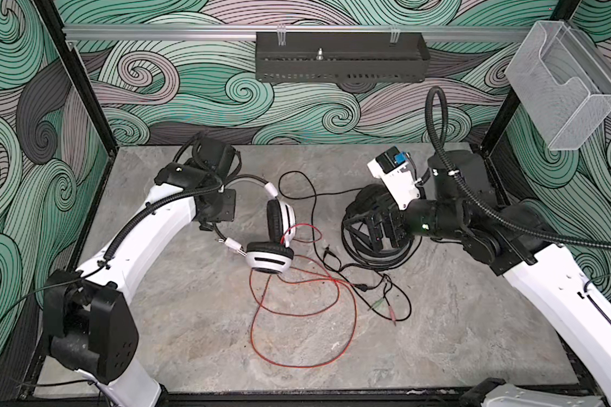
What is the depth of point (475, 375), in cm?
81.4
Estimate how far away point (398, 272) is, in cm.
96.9
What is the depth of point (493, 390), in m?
0.652
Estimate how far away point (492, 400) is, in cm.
62.6
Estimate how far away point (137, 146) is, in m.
1.259
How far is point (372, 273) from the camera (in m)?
0.968
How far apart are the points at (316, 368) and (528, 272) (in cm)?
51.6
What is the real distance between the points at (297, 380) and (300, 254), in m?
0.294
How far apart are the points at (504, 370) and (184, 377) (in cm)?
66.1
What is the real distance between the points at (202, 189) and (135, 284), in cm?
17.2
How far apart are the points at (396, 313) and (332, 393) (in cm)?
22.4
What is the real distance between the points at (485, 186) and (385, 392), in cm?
52.9
